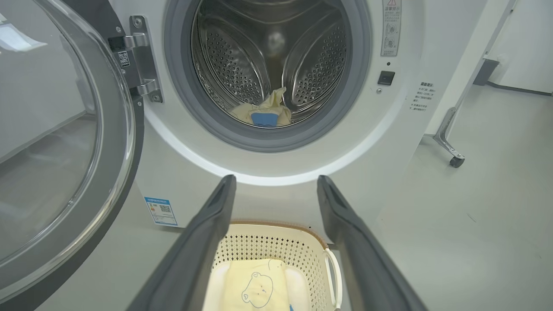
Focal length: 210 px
[request] If I'm looking through this camera, how far away is point column 142, row 95, in m?
[reply] 0.380 m
[request] What's the extra depth of point column 433, row 127 beyond point column 316, row 284, in m?
[reply] 0.623 m
[request] How far does point column 368, row 147 sit from point column 479, row 238, in m?
[reply] 0.625 m
[request] Point column 479, row 238 is how far from the camera, in m?
[reply] 0.657 m
[request] Which object has the greater depth, point column 116, row 74 or point column 481, row 225?
[reply] point column 481, row 225
[request] What distance is point column 368, row 147 from the camera at, in m?
[reply] 0.392 m
